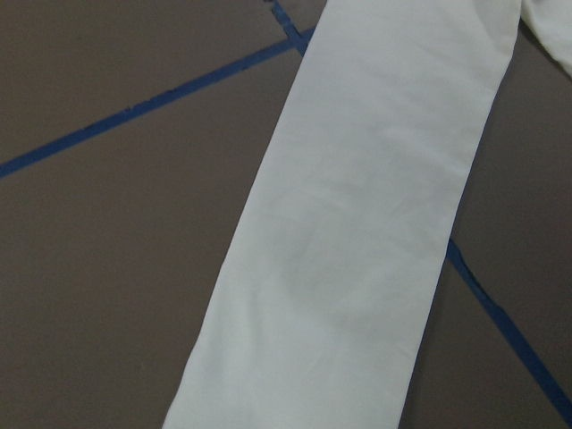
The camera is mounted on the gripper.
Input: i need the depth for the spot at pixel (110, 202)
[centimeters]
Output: 26
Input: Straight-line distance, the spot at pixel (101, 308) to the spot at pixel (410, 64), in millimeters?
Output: 266
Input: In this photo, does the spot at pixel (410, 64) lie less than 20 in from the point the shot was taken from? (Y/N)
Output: Y
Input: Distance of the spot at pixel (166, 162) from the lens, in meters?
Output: 0.27
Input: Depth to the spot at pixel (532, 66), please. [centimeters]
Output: 31
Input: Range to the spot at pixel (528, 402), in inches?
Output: 9
